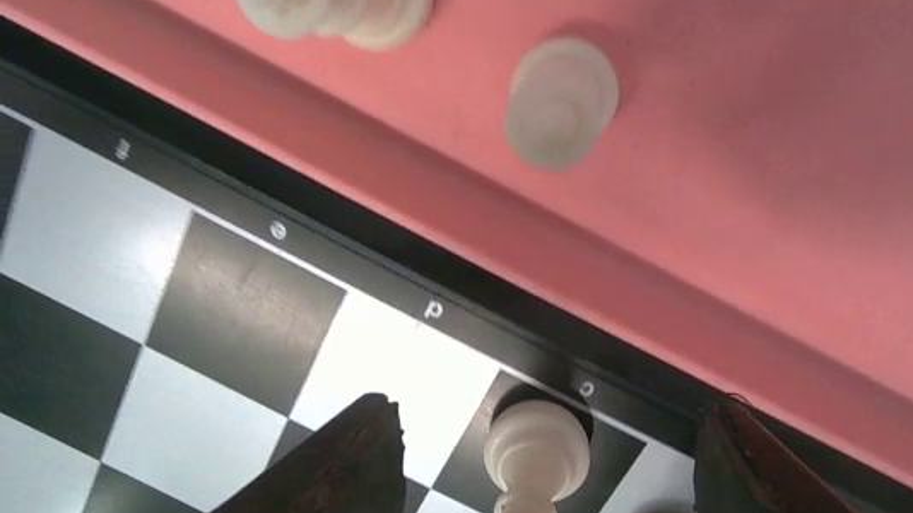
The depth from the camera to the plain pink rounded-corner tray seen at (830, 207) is thirteen centimetres.
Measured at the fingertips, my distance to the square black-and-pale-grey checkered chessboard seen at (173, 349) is eight centimetres.
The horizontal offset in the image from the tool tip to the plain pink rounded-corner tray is five centimetres to the right.
